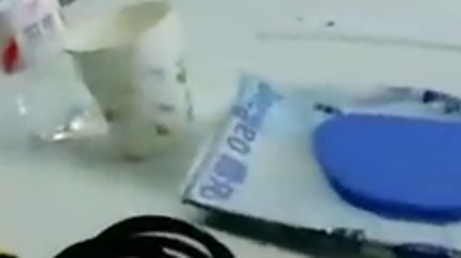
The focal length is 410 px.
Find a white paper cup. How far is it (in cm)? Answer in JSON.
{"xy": [128, 53], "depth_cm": 19.4}
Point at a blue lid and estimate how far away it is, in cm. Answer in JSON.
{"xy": [409, 169], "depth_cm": 17.3}
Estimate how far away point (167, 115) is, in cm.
23.0
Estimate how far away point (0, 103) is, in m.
0.397
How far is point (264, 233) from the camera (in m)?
0.185
